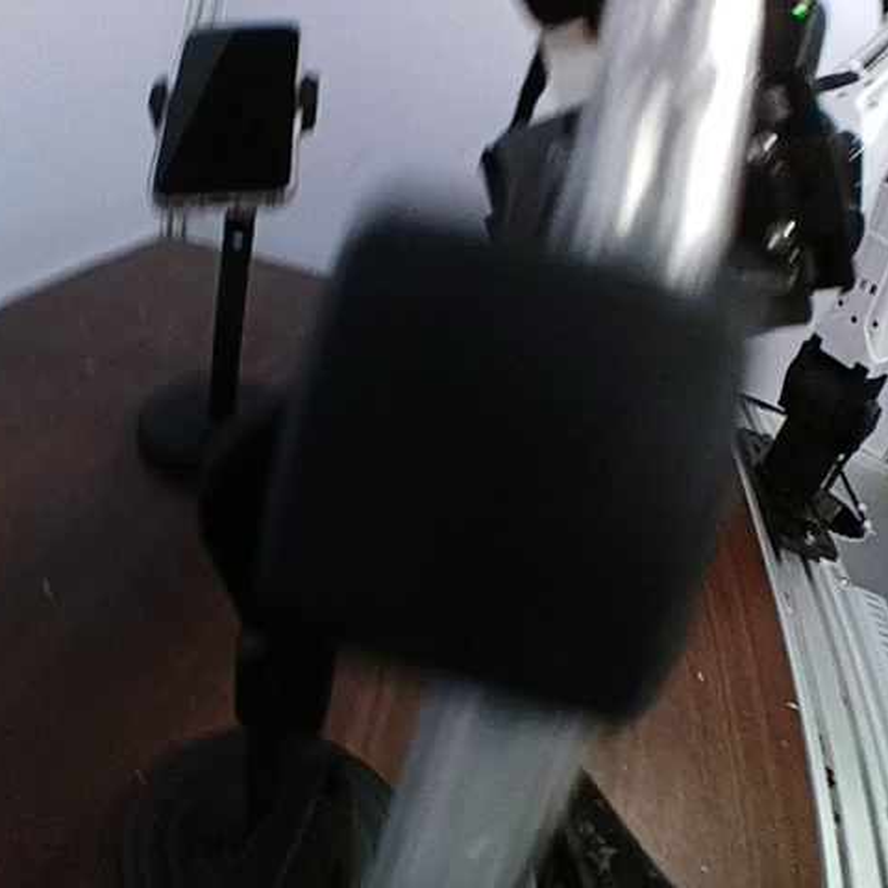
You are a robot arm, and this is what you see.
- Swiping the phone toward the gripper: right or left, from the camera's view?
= right
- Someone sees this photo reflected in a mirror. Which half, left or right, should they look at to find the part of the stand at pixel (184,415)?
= right
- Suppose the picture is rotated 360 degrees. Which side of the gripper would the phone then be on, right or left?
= left
